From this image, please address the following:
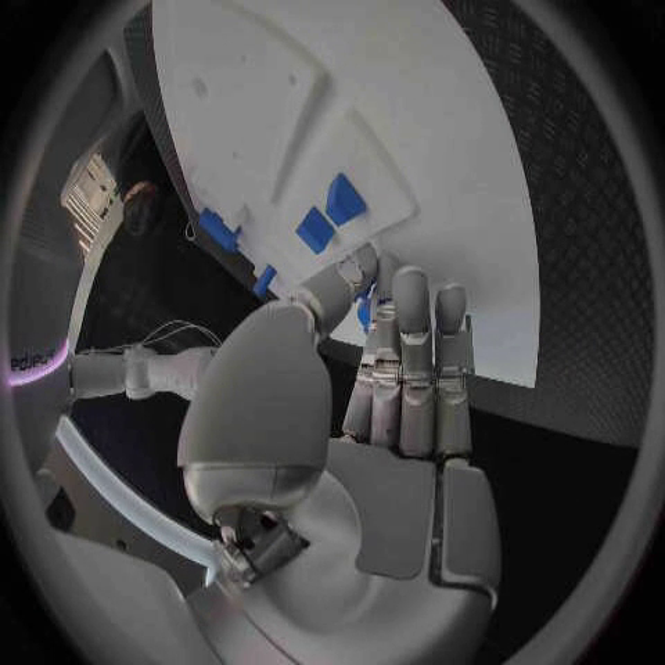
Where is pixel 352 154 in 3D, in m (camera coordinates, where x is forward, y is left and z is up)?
(0.074, -0.008, 0.068)

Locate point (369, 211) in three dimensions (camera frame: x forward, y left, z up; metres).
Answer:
(0.095, -0.019, 0.054)

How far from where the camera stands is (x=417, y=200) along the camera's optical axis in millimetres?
82

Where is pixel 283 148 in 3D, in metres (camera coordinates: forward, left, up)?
(0.088, 0.030, 0.087)

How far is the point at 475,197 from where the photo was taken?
0.06 metres

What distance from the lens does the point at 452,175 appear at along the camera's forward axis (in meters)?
0.06

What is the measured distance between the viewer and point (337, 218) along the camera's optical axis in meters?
0.09

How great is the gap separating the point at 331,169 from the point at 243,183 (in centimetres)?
10.8

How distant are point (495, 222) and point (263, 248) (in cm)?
25.8

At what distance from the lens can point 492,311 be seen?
10.1 centimetres

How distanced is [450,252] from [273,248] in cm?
20.1

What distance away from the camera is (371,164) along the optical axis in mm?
73

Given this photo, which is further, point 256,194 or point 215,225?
point 215,225

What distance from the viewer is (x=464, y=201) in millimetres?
66

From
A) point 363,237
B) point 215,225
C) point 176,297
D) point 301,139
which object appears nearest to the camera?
point 301,139

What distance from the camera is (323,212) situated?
0.12 meters

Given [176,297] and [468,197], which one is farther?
[176,297]

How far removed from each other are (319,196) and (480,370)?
19.3 cm

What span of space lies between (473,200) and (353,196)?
0.192ft

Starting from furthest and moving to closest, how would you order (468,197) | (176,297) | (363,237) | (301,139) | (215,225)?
(176,297), (215,225), (363,237), (301,139), (468,197)

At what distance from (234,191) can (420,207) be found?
177mm

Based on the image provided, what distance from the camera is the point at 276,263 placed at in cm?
24.2
